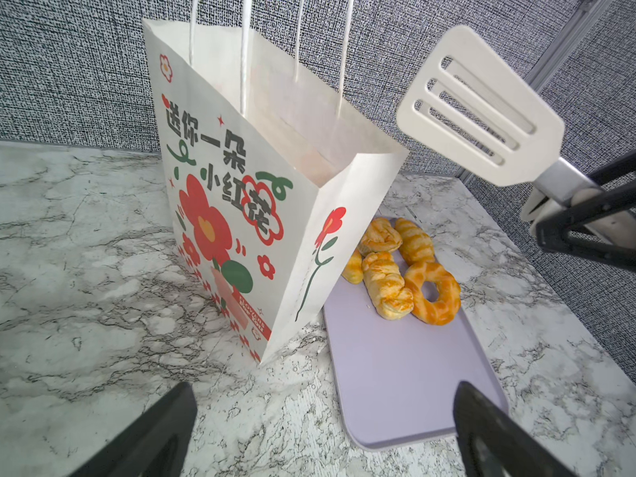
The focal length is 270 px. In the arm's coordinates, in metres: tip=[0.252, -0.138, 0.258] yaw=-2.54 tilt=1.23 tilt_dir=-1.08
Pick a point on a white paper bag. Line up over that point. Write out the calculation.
White paper bag: pixel (280, 177)
Going straight down, the gripper lands at: (245, 472)
Gap right in the picture: about -0.026 m (measured parallel to the ground, though from here the point appears right of the landing spot)
Gap up in the picture: about 0.121 m
Picture right, in the arm's axes = (cos(yaw), sin(yaw)) = (cos(-2.54), sin(-2.54)) = (-0.824, -0.566)
Picture up, in the arm's axes = (-sin(yaw), cos(yaw)) = (0.566, -0.824)
Move = gap right * picture right + gap up * picture up = -0.026 * (-0.824, -0.566) + 0.121 * (0.566, -0.824) = (0.090, -0.085) m
Target = tip + move = (0.252, -0.138) + (0.090, -0.085) = (0.342, -0.223) m
Length of the move = sqrt(0.090^2 + (-0.085)^2) = 0.124 m
Already lined up (within 0.02 m)? 0.124 >= 0.02, so no
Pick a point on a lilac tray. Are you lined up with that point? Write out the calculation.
Lilac tray: pixel (402, 363)
Going straight down, the gripper lands at: (245, 472)
Gap right in the picture: about 0.206 m
Gap up in the picture: about 0.121 m
Picture right, in the arm's axes = (cos(yaw), sin(yaw)) = (cos(-2.54), sin(-2.54)) = (-0.824, -0.566)
Picture up, in the arm's axes = (-sin(yaw), cos(yaw)) = (0.566, -0.824)
Move = gap right * picture right + gap up * picture up = 0.206 * (-0.824, -0.566) + 0.121 * (0.566, -0.824) = (-0.101, -0.216) m
Target = tip + move = (0.252, -0.138) + (-0.101, -0.216) = (0.151, -0.354) m
Length of the move = sqrt((-0.101)^2 + (-0.216)^2) = 0.238 m
Lined up (within 0.02 m)? 0.238 >= 0.02, so no
